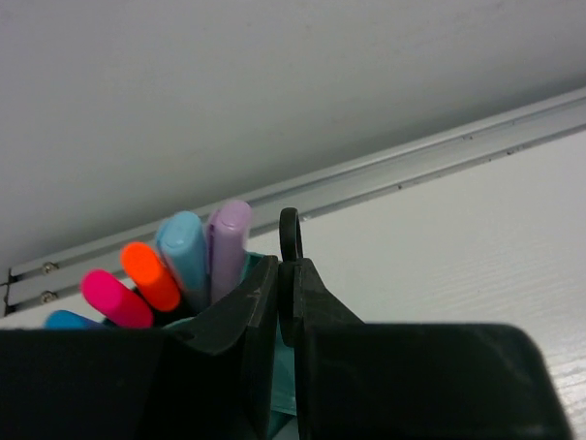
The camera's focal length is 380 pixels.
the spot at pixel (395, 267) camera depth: 28.9 centimetres
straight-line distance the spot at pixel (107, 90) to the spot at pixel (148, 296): 16.7 centimetres
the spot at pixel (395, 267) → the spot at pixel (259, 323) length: 22.0 centimetres
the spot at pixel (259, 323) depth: 8.8 centimetres
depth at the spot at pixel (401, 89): 34.1 centimetres
